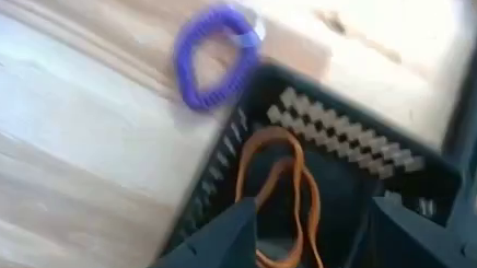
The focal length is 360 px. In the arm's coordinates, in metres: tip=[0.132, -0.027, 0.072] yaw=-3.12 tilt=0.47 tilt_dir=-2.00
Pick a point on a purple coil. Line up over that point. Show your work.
Purple coil: at (221, 19)
Where the gripper would land: (270, 191)
Offset right in the image ~ -0.029 m
Offset up in the image ~ 0.095 m
Image right, in the arm's axes = (cos(yaw), sin(yaw)) = (cos(-3.12), sin(-3.12)) = (-1.000, -0.022)
Image up, in the arm's axes = (-sin(yaw), cos(yaw)) = (0.022, -1.000)
Move = offset right * image right + offset up * image up = -0.029 * (-1.000, -0.022) + 0.095 * (0.022, -1.000) = (0.031, -0.094) m
Target = tip + move = (0.132, -0.027) + (0.031, -0.094) = (0.163, -0.121) m
Distance to move = sqrt(0.031**2 + (-0.094)**2) = 0.099 m
Lined up to begin with (within 0.02 m)? 0.099 >= 0.02, so no
